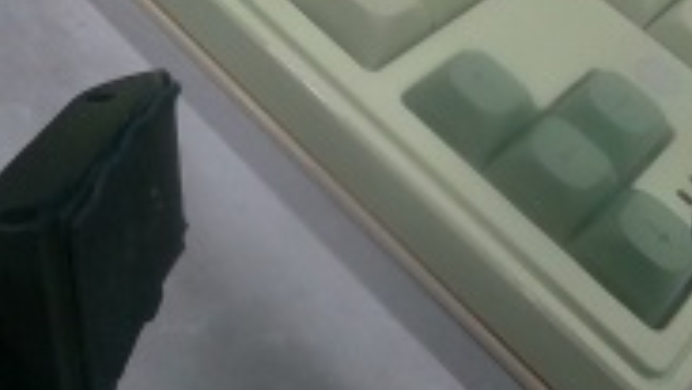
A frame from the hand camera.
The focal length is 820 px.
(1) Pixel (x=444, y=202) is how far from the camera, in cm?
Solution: Pixel (x=444, y=202) sits about 13.7 centimeters away.
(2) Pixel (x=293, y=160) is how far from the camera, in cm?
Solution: Pixel (x=293, y=160) sits about 15.6 centimeters away.
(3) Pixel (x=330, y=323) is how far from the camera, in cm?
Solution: Pixel (x=330, y=323) sits about 14.2 centimeters away.
